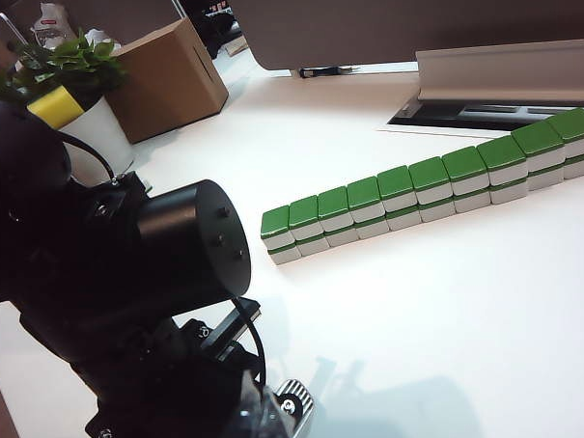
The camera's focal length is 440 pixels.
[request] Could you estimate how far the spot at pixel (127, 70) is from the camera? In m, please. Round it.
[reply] About 0.88 metres.
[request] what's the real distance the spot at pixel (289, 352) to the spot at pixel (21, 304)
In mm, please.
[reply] About 231 millimetres.
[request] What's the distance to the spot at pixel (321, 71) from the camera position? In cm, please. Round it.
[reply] About 85 centimetres.
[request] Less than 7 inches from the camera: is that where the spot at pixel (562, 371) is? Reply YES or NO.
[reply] NO.
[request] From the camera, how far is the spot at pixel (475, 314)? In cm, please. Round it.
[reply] About 34 centimetres.
